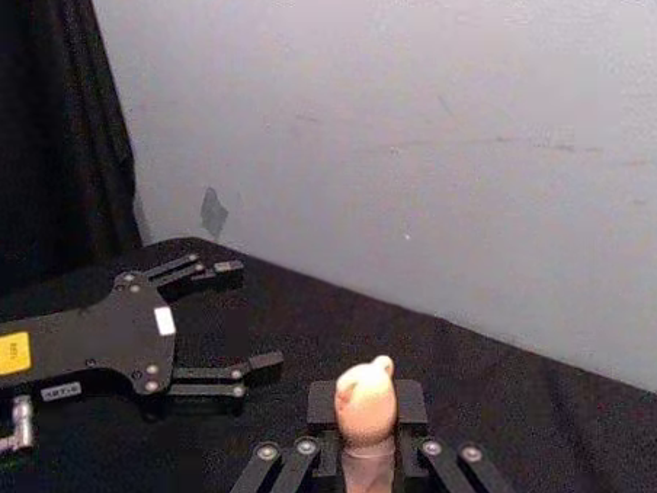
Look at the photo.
Find the yellow sticker and give the pixel. If something is missing from the image, reply "none".
Answer: <0, 349>
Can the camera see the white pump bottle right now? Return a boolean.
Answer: False
Is the white tag at <163, 323> nearer to the point the photo was taken from than pixel <374, 326>? Return a boolean. If something is missing from the image, reply "none".
Answer: True
